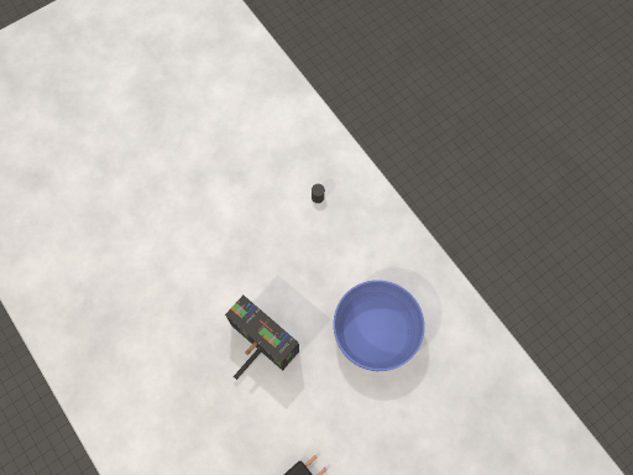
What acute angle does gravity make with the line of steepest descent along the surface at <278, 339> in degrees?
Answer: 90 deg.
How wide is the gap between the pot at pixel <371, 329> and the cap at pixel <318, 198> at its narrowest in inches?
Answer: 5.5 inches.
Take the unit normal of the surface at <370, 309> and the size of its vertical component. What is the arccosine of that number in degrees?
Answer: 0 deg.
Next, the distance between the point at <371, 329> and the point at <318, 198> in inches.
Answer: 7.7 inches.
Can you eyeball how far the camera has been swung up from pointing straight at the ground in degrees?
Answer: 19 deg.
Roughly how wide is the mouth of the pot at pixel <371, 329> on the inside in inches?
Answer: 4.4 inches.
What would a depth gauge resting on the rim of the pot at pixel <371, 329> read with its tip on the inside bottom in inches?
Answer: 1.8 inches.
